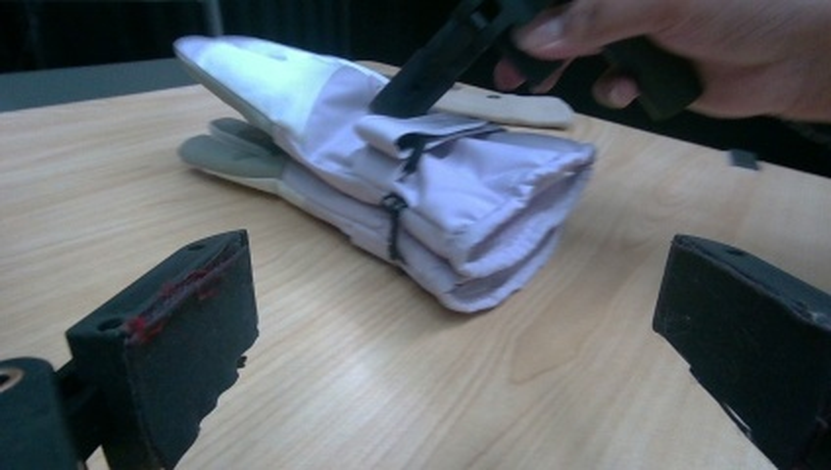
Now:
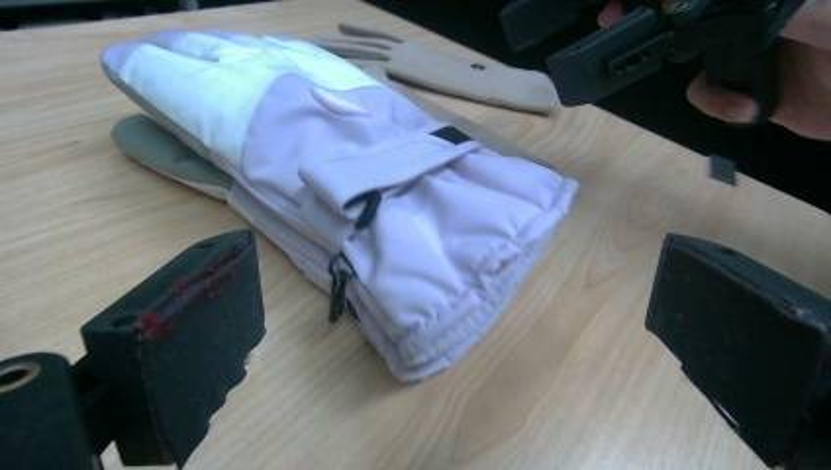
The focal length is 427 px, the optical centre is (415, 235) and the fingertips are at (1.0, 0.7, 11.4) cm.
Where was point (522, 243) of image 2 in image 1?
[554, 165]
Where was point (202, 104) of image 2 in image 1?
[271, 87]
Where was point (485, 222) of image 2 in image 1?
[517, 160]
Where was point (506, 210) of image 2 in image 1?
[535, 153]
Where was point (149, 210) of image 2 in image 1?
[211, 206]
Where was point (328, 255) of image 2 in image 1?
[376, 209]
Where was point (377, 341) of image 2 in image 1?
[428, 274]
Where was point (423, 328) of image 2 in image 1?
[472, 226]
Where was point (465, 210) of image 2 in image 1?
[499, 156]
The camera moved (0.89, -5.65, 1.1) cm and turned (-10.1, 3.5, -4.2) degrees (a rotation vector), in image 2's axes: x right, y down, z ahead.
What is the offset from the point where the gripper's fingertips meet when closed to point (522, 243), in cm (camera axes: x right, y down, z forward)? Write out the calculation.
In image 1: (554, 165)
Lens distortion: small
Corrected for the turn = (554, 165) rotated by (10.1, -3.5, 4.2) degrees = (539, 97)
Disparity in y = 97 - 243 = -146 px
Pixels from centre = 97 - 235 = -138 px
Depth = (focal length * move down - pixels from centre * move ahead) / disparity = (427 * (-5.65) - (-138) * 1.1) / (-146) = (-2412.55 - (-151.8)) / (-146) = -2260.75 / (-146) = 15.5 cm
Right of the camera = (x - centre x) * depth / focal length = (522 - 415) * 15.5 / 427 = 3.9 cm
Down from the camera = (y - centre y) * depth / focal length = (243 - 235) * 15.5 / 427 = 0.3 cm
From the fingertips = (right, down, depth) - fingertips = (3.9, 0.3, 15.5) - (1.0, 0.7, 11.4) = (2.9, -0.4, 4.1) cm
Between the fingers? no
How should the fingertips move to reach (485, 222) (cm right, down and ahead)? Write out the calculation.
In image 1: (517, 160)
Lens distortion: small
Corrected for the turn = (517, 160) rotated by (10.1, -3.5, 4.2) degrees = (502, 88)
Disparity in y = 88 - 222 = -134 px
Pixels from centre = 88 - 235 = -147 px
Depth = (focal length * move down - pixels from centre * move ahead) / disparity = (427 * (-5.65) - (-147) * 1.1) / (-134) = (-2412.55 - (-161.7)) / (-134) = -2250.85 / (-134) = 16.8 cm
Right of the camera = (x - centre x) * depth / focal length = (485 - 415) * 16.8 / 427 = 2.8 cm
Down from the camera = (y - centre y) * depth / focal length = (222 - 235) * 16.8 / 427 = -0.5 cm
From the fingertips = (right, down, depth) - fingertips = (2.8, -0.5, 16.8) - (1.0, 0.7, 11.4) = (1.8, -1.2, 5.4) cm
Between the fingers? no
